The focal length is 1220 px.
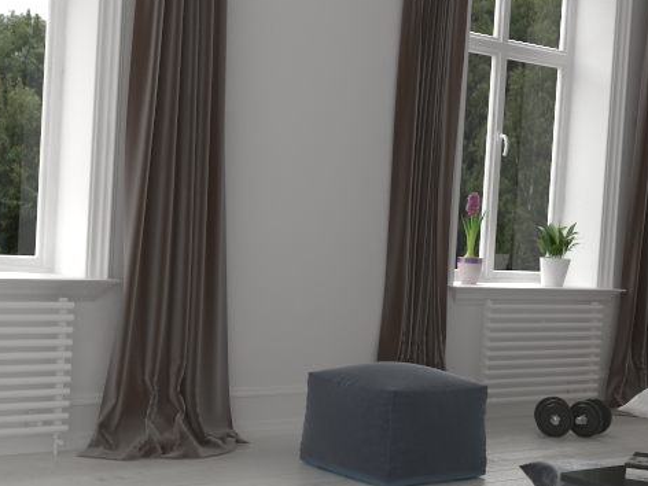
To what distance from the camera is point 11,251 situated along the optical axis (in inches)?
196

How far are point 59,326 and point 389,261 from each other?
174cm

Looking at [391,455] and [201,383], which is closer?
[391,455]

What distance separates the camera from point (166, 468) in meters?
4.53

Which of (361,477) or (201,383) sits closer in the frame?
(361,477)

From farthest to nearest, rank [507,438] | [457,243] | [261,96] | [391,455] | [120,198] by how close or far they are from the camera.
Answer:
[457,243], [507,438], [261,96], [120,198], [391,455]

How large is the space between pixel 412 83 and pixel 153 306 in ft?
5.65

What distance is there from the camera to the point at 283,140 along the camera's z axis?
5373mm

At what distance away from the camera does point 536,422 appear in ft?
19.0

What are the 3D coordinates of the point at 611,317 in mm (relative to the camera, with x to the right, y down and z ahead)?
(1615, 421, 6842)

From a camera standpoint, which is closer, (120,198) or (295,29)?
(120,198)

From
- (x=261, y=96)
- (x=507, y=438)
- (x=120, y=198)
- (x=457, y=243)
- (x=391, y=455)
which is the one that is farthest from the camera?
(x=457, y=243)

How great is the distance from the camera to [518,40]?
6.77m

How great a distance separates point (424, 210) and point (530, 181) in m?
1.29

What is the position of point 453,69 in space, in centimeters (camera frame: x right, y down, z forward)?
(62, -83, 587)

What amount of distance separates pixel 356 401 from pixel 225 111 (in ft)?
4.73

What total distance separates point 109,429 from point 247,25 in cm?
180

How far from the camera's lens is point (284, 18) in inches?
210

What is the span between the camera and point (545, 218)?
6.99 m

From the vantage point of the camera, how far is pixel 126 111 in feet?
16.0

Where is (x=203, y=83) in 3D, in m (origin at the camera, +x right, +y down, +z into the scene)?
(-0.48, -0.64, 4.92)

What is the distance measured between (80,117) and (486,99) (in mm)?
2556

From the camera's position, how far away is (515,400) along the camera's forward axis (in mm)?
6224
